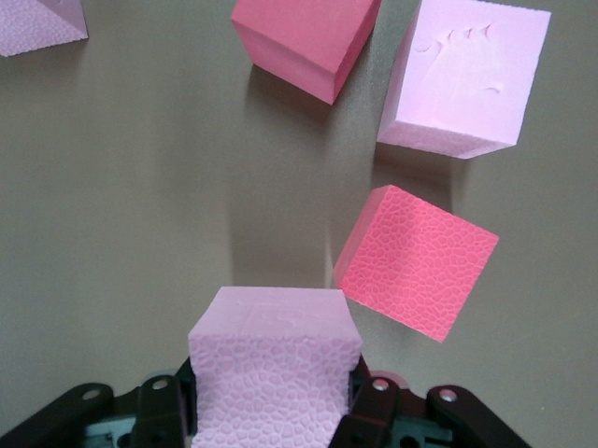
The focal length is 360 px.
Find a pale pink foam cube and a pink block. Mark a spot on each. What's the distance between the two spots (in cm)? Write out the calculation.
Pale pink foam cube: pixel (275, 352), depth ~ 12.5 cm
Pink block: pixel (412, 260), depth ~ 17.8 cm
Gap across the image ~ 6.9 cm
Depth gap = 17.8 - 12.5 = 5.3 cm
Distance = sqrt(gap across the image**2 + depth gap**2) = sqrt(6.9**2 + 5.3**2) = 8.7 cm
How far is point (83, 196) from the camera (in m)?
0.25
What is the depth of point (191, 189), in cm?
24.3
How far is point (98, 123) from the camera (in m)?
0.24
